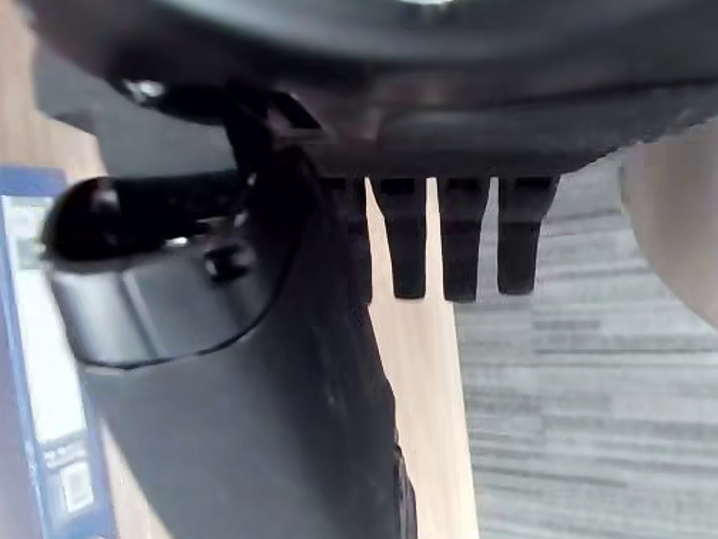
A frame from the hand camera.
the spot at pixel (462, 451) observed depth:
66 cm.
deeper of the spot at pixel (143, 505) and the spot at pixel (556, 362):
The spot at pixel (556, 362).
distance the spot at pixel (143, 505) to the spot at pixel (556, 362):
55 cm.
camera depth of the spot at pixel (40, 514):
20 cm.
nearer item, the spot at pixel (111, 535) vs the spot at pixel (371, 161):
The spot at pixel (371, 161).
the spot at pixel (307, 451) depth estimate:
6 cm.
